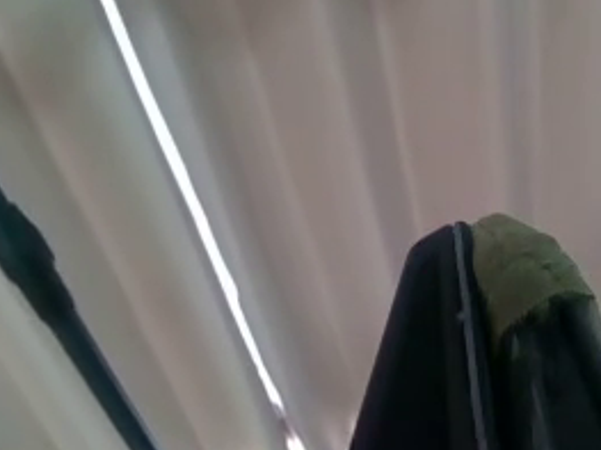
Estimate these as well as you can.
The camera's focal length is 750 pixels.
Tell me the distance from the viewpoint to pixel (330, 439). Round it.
about 1.19 m
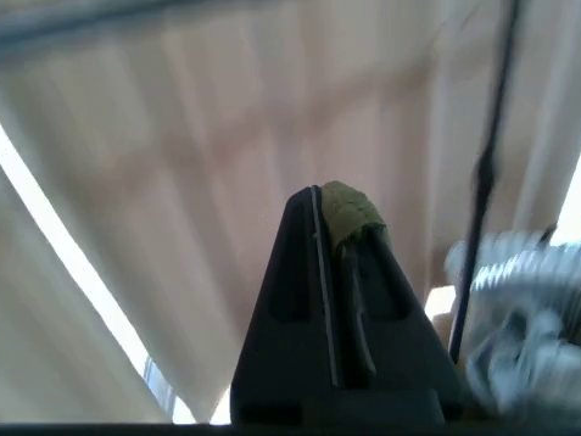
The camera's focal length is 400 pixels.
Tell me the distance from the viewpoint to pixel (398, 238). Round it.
about 1.05 m
